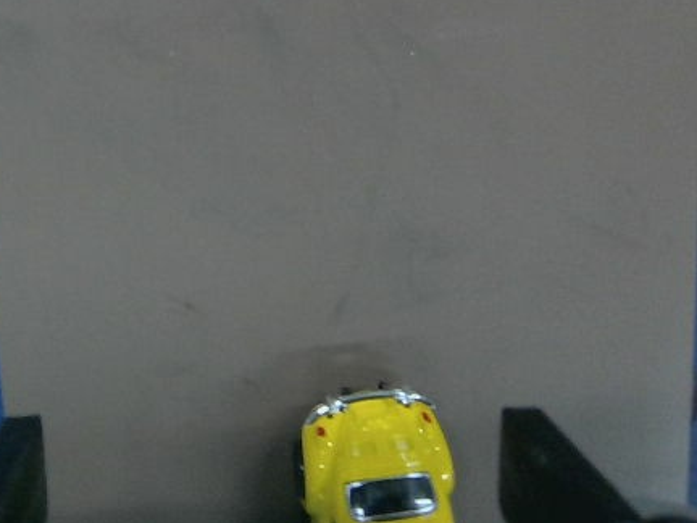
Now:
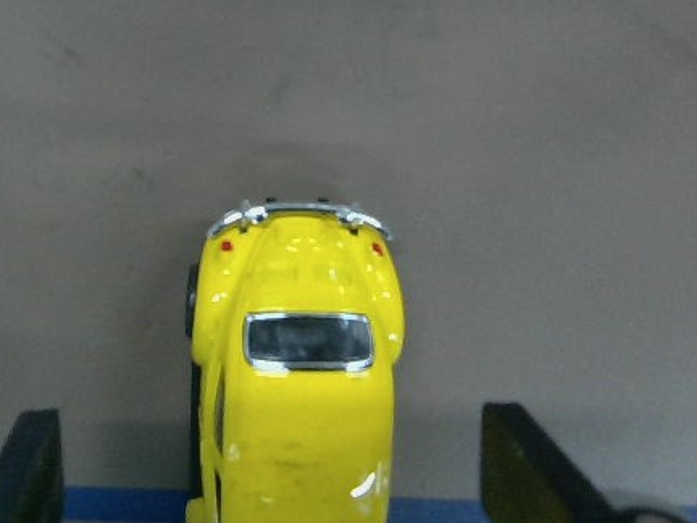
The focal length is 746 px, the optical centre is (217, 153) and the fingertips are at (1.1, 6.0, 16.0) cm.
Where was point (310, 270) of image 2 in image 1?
[384, 444]
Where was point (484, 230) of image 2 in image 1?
[497, 385]
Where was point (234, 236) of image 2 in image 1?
[325, 422]
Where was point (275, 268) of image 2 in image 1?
[358, 445]
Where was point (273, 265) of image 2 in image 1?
[356, 443]
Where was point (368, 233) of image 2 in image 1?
[418, 406]
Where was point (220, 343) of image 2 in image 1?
[328, 502]
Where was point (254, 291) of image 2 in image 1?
[346, 465]
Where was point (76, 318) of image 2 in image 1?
[207, 487]
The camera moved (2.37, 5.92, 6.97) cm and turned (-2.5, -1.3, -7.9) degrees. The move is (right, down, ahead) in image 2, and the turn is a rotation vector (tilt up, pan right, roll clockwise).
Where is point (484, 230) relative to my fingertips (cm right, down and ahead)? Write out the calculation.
In image 1: (497, 385)
Lens distortion: small
With the camera's turn undone = (497, 385) rotated by (2.5, 1.3, 7.9) degrees = (480, 389)
Disparity in y = 389 − 230 = 159 px
Pixels from centre = 389 − 153 = 236 px
Depth = (focal length × move down − pixels from centre × move ahead) ÷ disparity = (746 × 5.92 − 236 × 6.97) ÷ 159 = (4416.32 − 1644.92) ÷ 159 = 2771.4 ÷ 159 = 17.4 cm
Right of the camera = (x − centre x) × depth ÷ focal length = (484 − 217) × 17.4 ÷ 746 = 6.2 cm
Down from the camera = (y − centre y) × depth ÷ focal length = (230 − 153) × 17.4 ÷ 746 = 1.8 cm
From the fingertips = (right, down, depth) − fingertips = (6.2, 1.8, 17.4) − (1.1, 6.0, 16.0) = (5.1, -4.2, 1.4) cm
Is that point where the fingertips would close? no
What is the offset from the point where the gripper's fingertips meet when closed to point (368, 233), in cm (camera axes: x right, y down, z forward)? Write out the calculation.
In image 1: (418, 406)
Lens distortion: small
With the camera's turn undone = (418, 406) rotated by (2.5, 1.3, 7.9) degrees = (399, 398)
Disparity in y = 398 − 233 = 165 px
Pixels from centre = 398 − 153 = 245 px
Depth = (focal length × move down − pixels from centre × move ahead) ÷ disparity = (746 × 5.92 − 245 × 6.97) ÷ 165 = (4416.32 − 1707.65) ÷ 165 = 2708.67 ÷ 165 = 16.4 cm
Right of the camera = (x − centre x) × depth ÷ focal length = (368 − 217) × 16.4 ÷ 746 = 3.3 cm
Down from the camera = (y − centre y) × depth ÷ focal length = (233 − 153) × 16.4 ÷ 746 = 1.8 cm
From the fingertips = (right, down, depth) − fingertips = (3.3, 1.8, 16.4) − (1.1, 6.0, 16.0) = (2.2, -4.2, 0.4) cm
Is that point where the fingertips would close? no
